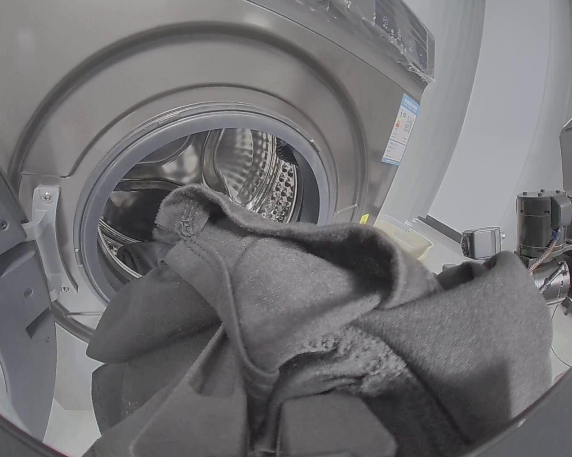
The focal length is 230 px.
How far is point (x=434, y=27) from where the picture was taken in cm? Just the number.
98.4
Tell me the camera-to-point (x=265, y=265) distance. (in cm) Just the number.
6.6
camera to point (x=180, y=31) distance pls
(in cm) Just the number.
12.5
